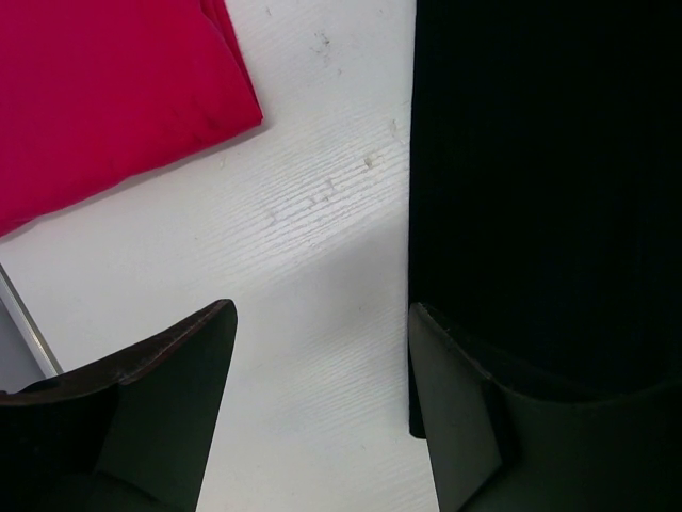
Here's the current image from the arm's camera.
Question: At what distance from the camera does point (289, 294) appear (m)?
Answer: 0.30m.

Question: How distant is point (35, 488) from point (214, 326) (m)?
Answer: roughly 0.07m

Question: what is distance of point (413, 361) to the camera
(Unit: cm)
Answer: I'd say 14cm.

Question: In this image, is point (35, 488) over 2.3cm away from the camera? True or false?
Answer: true

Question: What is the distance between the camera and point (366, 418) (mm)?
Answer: It's about 304mm away.

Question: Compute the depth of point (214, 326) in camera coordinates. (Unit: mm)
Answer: Depth: 128mm.

